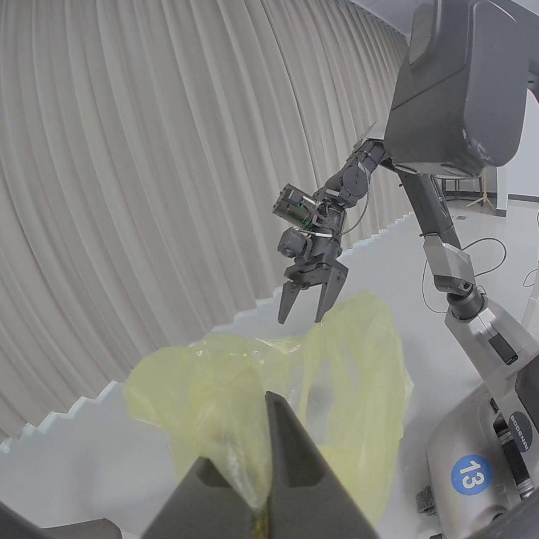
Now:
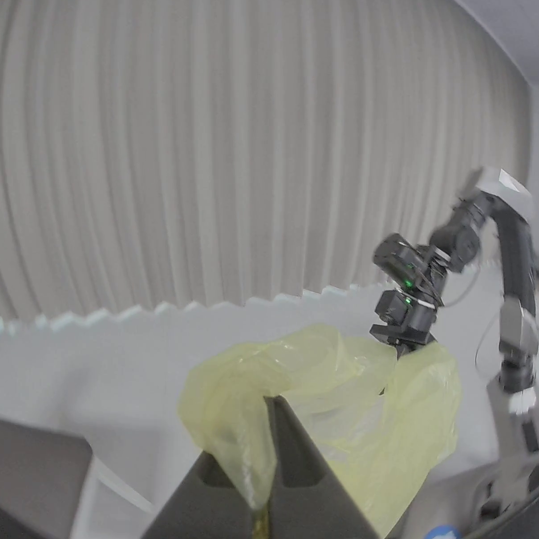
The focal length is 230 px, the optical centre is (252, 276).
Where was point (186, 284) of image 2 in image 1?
[147, 340]
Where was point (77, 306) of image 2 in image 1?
[55, 403]
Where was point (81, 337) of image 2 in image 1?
[71, 431]
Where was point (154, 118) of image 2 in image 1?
[57, 198]
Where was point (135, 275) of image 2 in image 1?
[97, 351]
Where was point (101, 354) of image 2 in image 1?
[96, 439]
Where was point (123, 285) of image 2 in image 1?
[90, 366]
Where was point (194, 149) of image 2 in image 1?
[105, 214]
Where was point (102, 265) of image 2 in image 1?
[62, 354]
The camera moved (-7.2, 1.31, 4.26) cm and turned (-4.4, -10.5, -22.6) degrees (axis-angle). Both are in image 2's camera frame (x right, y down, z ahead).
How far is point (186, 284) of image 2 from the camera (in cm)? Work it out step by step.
In image 1: (147, 340)
Lens distortion: too large to triangulate
Estimated depth: about 136.6 cm
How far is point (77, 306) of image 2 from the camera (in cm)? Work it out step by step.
In image 1: (55, 403)
Lens distortion: too large to triangulate
Estimated depth: about 118.6 cm
